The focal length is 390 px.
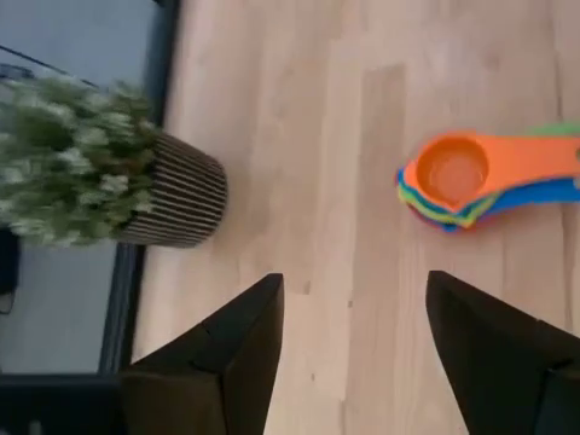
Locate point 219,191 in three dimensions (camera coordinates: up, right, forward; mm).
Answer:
(31, -83, 478)

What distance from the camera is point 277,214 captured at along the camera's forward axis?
449mm

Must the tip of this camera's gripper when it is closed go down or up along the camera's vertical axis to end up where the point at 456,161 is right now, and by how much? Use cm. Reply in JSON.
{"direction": "up", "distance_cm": 6.6}

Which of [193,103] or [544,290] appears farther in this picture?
[193,103]

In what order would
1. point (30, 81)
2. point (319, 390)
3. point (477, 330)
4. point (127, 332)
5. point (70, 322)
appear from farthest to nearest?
1. point (70, 322)
2. point (127, 332)
3. point (319, 390)
4. point (30, 81)
5. point (477, 330)

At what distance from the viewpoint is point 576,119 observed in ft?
1.03

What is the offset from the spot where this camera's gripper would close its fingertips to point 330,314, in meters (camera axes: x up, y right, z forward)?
(-0.078, 0.022, 0.285)

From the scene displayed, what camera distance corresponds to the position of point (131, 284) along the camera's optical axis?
1.748ft

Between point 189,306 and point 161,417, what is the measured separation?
18.34 inches

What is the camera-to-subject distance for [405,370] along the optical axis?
0.35m

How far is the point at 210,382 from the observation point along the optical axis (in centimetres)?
5.4

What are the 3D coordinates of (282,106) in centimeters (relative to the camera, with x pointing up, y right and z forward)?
(13.3, -0.8, 47.5)

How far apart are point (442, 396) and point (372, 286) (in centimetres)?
11.4

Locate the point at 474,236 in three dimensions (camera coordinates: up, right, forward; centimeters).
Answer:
(-1.7, 16.6, 33.9)

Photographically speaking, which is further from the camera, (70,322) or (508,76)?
(70,322)

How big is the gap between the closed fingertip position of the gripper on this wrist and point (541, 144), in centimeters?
24.2

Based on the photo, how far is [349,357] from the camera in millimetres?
374

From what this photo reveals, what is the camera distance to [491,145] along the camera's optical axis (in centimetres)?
28.2

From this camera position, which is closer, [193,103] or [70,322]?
[193,103]

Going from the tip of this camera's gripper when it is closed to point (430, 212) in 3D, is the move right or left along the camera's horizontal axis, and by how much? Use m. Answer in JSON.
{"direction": "right", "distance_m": 0.092}

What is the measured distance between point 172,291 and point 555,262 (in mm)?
421

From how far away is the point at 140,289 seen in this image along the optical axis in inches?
21.02

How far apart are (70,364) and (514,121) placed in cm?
197.7

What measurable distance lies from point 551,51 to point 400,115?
0.15 metres

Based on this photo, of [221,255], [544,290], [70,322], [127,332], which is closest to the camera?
[544,290]

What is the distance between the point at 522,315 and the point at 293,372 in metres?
0.36

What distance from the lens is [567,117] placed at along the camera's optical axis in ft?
1.04
